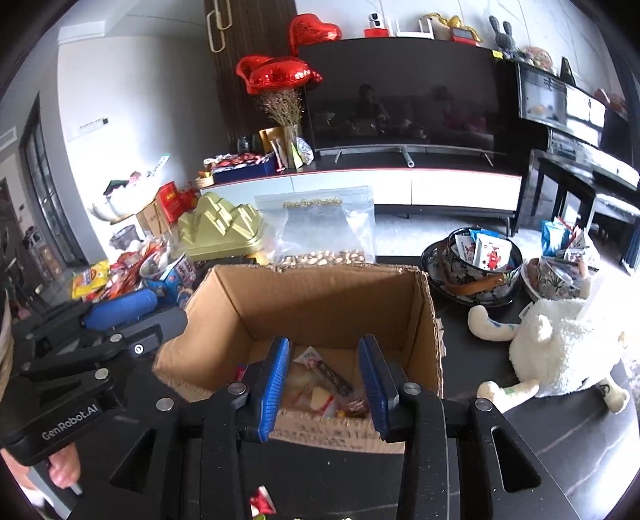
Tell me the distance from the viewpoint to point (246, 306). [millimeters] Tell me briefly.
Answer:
The depth is 309 millimetres.
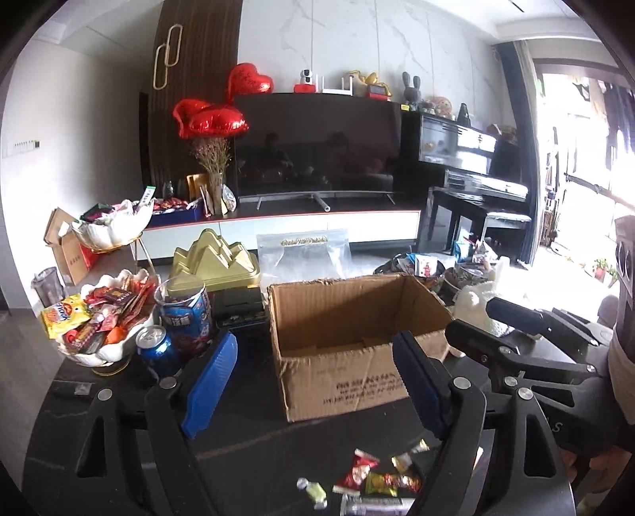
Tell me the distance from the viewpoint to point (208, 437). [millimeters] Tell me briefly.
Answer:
The depth is 269 millimetres.
